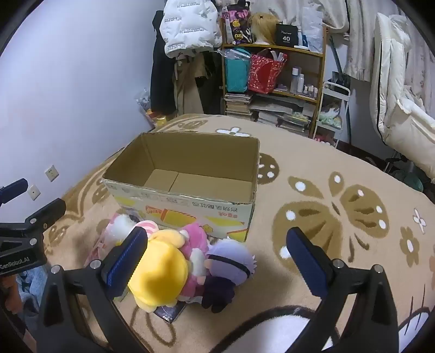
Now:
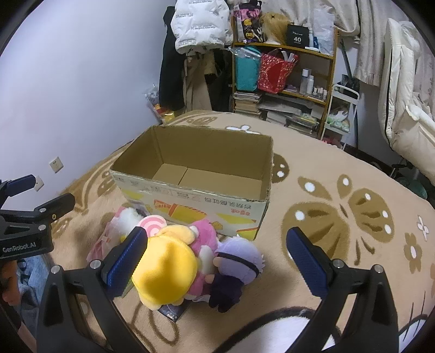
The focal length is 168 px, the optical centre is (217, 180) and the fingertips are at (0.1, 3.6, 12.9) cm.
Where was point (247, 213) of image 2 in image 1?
[234, 215]
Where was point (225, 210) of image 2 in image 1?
[213, 213]
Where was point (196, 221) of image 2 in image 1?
[187, 224]
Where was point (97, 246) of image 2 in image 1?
[93, 253]
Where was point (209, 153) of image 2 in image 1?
[198, 158]
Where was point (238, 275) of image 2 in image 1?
[229, 276]
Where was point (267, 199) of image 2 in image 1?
[253, 201]
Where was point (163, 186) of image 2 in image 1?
[153, 193]
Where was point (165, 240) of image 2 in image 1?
[156, 244]
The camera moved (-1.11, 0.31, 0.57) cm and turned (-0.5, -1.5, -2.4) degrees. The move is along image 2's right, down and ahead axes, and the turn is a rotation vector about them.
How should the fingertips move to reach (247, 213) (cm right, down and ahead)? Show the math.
In image 1: (234, 215)
Lens distortion: small
With the camera's turn undone = (234, 215) rotated by (0.5, 1.5, 2.4) degrees = (237, 214)
Shift in x = 237 - 247 = -10 px
Pixels from centre = 237 - 217 = 20 px
Depth = (focal length * move right - pixels from centre * move ahead) / shift = (168 * (-1.11) - 20 * 0.57) / (-10) = (-186.48 - 11.4) / (-10) = -197.88 / (-10) = 19.8 cm
Right of the camera ~ 3.6 cm
Down from the camera ~ 4.0 cm
Offset = (right, down, depth) - fingertips = (3.6, 4.0, 19.8) - (0.1, 3.6, 12.9) = (3.5, 0.4, 6.9) cm
Is that point where the fingertips would close? no
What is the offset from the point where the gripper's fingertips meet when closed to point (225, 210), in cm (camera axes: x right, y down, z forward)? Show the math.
In image 1: (213, 213)
Lens distortion: small
With the camera's turn undone = (213, 213) rotated by (0.5, 1.5, 2.4) degrees = (216, 211)
Shift in x = 216 - 225 = -9 px, too small to triangulate
Estimated depth ~ 21.2 cm
Right of the camera = (x - centre x) * depth / focal length = (225 - 217) * 21.2 / 168 = 1.0 cm
Down from the camera = (y - centre y) * depth / focal length = (210 - 180) * 21.2 / 168 = 3.8 cm
Offset = (right, down, depth) - fingertips = (1.0, 3.8, 21.2) - (0.1, 3.6, 12.9) = (0.9, 0.2, 8.3) cm
Is that point where the fingertips would close? no
